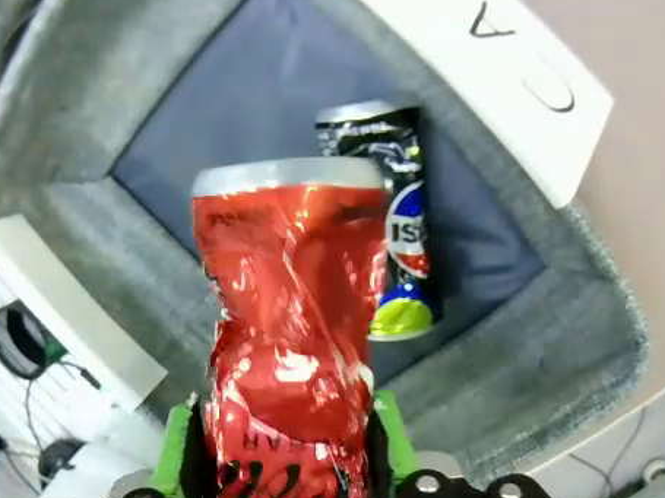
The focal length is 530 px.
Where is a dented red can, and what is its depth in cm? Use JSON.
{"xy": [287, 230], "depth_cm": 11.7}
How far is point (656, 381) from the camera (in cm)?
25.6
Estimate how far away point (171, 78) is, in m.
0.27
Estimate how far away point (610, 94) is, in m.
0.21
